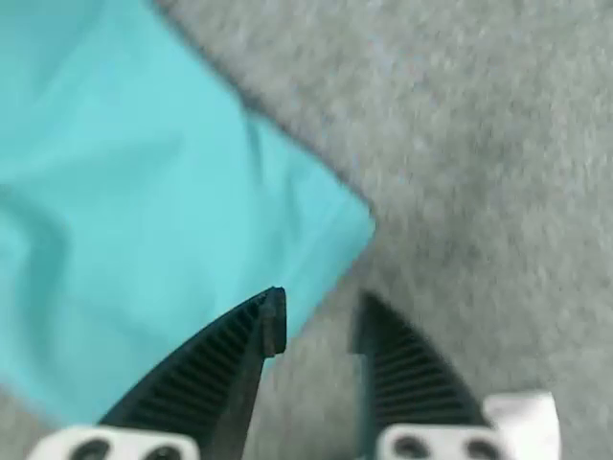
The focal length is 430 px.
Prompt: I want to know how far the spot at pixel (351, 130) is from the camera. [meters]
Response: 0.208 meters

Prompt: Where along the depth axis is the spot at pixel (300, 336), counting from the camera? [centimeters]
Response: 21.6 centimeters

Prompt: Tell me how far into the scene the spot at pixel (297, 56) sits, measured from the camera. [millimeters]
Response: 197 millimeters

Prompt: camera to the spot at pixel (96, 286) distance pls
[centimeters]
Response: 18.9 centimeters

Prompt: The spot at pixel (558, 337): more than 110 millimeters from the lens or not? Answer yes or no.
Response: yes

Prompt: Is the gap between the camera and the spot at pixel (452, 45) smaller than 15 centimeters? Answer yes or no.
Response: no

